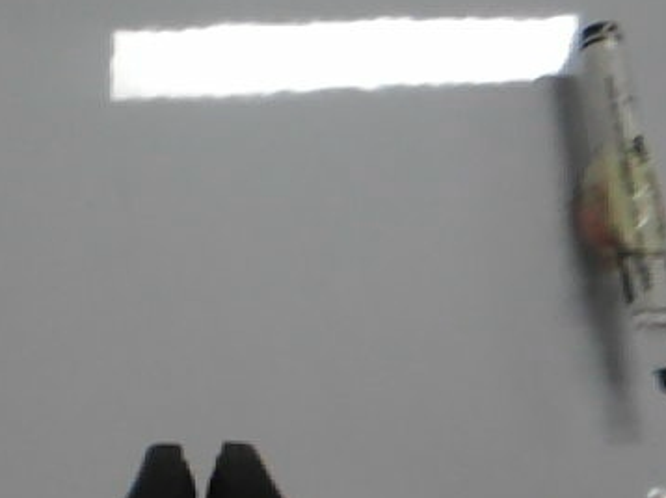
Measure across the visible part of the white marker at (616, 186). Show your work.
True span: about 12.0 cm
Edges: (586, 27), (648, 357)
Apparent span = sqrt((648 - 586)^2 + (357 - 27)^2) = 336 px
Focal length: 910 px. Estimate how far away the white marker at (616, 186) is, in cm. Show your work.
Depth = focal length * true span / apparent span = 910 * 12.0 / 336 = 32.5 cm
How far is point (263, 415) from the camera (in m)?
0.287
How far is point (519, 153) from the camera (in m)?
0.333
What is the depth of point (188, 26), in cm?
32.7
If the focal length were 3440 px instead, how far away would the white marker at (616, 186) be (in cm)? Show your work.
Depth = focal length * true span / apparent span = 3440 * 12.0 / 336 = 122.9 cm
